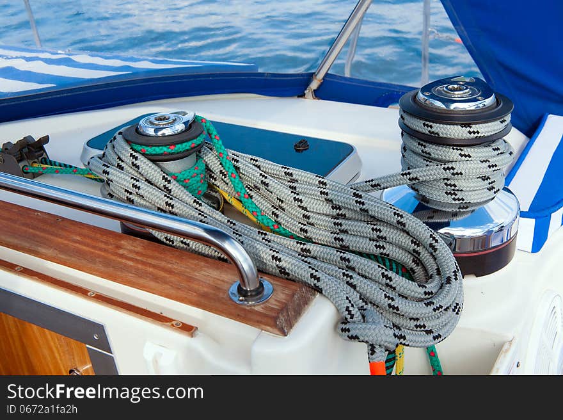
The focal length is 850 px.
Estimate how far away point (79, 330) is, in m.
0.96
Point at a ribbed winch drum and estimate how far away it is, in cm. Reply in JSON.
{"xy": [460, 136], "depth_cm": 99.0}
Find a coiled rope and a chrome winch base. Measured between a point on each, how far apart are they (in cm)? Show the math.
Coiled rope: at (315, 237), depth ≈ 103.2 cm
Chrome winch base: at (468, 229), depth ≈ 103.2 cm
Offset in the image plane ≈ 18.6 cm
Depth offset = 103.2 - 103.2 = 0.0 cm
Straight-line distance = √(offset in the image plane² + depth offset²) = √(18.6² + 0.0²) = 18.6 cm
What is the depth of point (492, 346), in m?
1.06
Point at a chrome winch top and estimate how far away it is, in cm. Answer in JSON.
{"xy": [457, 94], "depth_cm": 101.3}
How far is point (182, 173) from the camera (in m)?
1.04
